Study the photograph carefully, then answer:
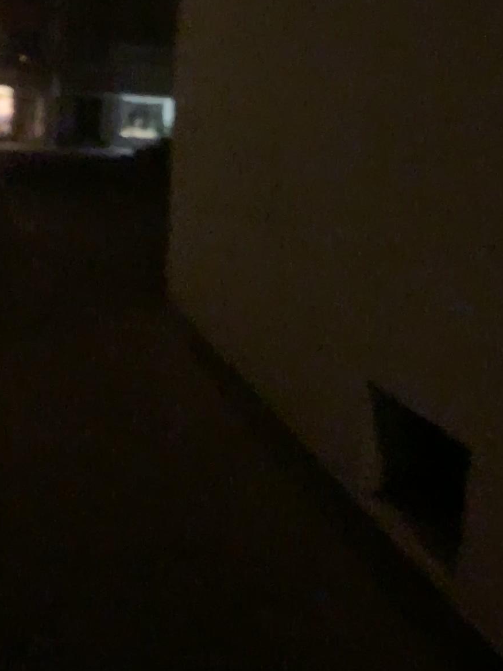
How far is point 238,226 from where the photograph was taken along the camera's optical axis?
14.5 ft

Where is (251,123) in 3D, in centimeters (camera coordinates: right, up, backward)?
(0, 97, -421)

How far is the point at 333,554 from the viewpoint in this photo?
3.07 metres

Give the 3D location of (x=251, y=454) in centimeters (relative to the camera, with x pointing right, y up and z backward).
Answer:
(0, -48, -384)

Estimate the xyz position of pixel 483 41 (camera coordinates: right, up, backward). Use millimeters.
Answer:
(596, 753, -2341)

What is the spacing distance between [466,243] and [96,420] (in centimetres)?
217

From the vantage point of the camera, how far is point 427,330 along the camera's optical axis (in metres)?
2.67

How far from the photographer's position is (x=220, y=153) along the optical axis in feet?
15.5

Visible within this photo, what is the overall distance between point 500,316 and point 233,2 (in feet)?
8.97

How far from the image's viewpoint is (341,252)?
324cm

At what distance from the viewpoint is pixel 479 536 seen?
7.96 ft

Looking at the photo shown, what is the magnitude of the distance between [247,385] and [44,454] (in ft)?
3.47

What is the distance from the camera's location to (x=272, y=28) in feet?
12.7

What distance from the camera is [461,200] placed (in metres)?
2.46

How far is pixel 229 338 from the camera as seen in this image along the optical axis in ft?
15.1
